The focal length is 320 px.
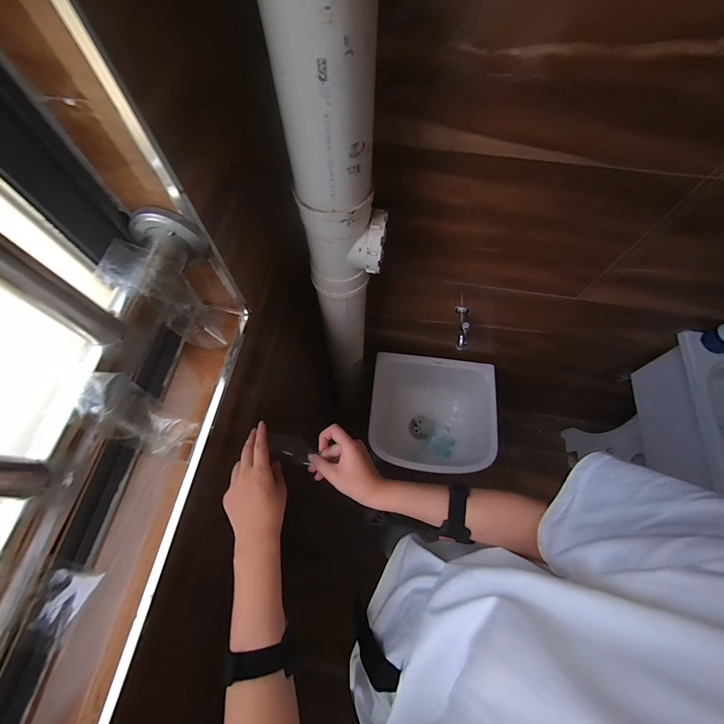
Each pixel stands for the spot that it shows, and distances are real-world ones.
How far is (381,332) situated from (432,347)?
189mm

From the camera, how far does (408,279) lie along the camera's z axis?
2.617ft

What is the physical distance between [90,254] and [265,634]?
0.439 meters

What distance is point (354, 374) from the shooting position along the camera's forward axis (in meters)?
1.008

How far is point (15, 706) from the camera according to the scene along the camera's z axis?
12.28 inches

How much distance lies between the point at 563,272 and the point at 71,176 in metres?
0.841

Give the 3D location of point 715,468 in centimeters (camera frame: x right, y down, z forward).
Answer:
(80.1, 24.0, 72.0)

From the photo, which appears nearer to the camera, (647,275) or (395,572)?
(395,572)

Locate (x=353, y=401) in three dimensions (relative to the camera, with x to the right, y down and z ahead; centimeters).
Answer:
(-2.8, 12.4, 100.4)

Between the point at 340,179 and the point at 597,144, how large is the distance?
437 millimetres

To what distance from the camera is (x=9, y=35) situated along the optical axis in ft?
0.720

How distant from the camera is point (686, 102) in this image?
41.3 cm

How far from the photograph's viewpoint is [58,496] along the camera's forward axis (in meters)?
0.255

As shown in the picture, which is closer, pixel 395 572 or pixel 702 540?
pixel 702 540

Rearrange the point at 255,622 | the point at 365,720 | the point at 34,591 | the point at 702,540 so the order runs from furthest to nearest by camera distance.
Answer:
the point at 365,720, the point at 255,622, the point at 34,591, the point at 702,540

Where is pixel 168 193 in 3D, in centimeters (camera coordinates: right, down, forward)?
(-19.6, -17.1, 32.3)

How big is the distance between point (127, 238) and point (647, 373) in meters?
1.222

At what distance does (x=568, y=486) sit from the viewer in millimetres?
365

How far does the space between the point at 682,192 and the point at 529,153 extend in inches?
10.41

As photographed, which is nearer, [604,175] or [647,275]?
[604,175]

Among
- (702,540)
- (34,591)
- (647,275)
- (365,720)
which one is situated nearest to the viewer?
(702,540)

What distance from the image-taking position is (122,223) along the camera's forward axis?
0.353 metres

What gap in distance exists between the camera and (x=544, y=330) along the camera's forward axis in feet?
3.209
